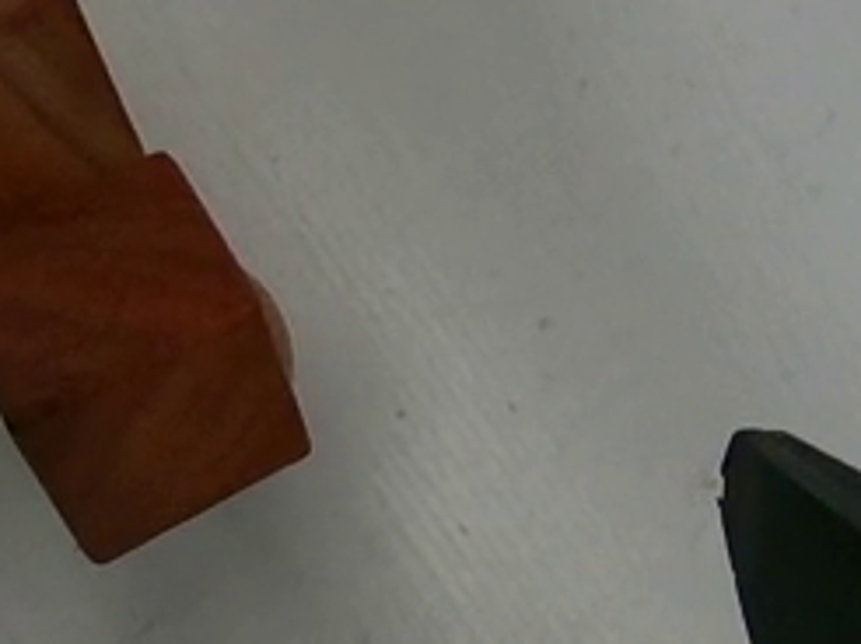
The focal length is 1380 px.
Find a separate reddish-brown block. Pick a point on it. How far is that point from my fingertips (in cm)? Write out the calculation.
Where the fingertips would meet: pixel (326, 429), depth: about 14.9 cm
Separate reddish-brown block: pixel (127, 337), depth: about 15.0 cm
Forward = object depth - fingertip depth = 15.0 - 14.9 = 0.1 cm
Right of the fingertips: about -2.2 cm
Down from the fingertips: about -1.0 cm
Total distance = sqrt(forward^2 + right^2 + down^2) = sqrt(0.1^2 + (-2.2)^2 + (-1.0)^2) = 2.4 cm
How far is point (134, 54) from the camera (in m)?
0.23
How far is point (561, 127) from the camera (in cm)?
24.7
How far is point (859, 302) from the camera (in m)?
0.26
